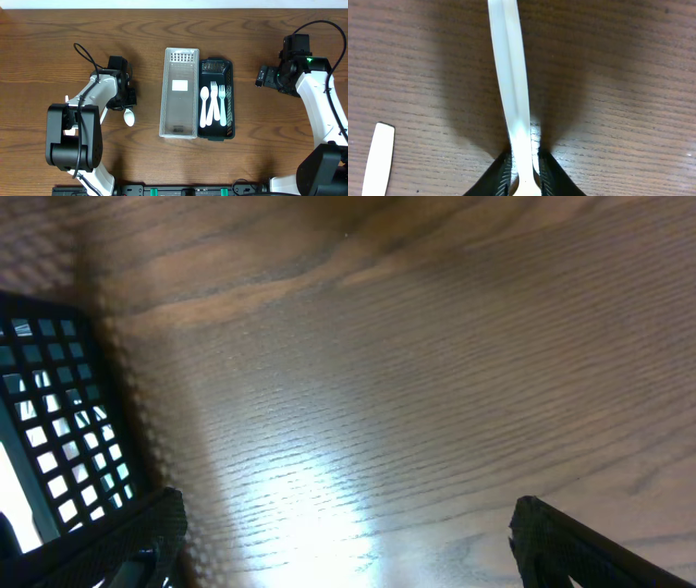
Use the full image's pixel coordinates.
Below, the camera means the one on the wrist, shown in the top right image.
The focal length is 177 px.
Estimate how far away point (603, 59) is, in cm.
7.3
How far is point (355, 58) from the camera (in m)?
0.073
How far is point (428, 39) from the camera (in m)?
0.070
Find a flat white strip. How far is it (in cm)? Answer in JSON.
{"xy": [378, 158], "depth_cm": 9.4}
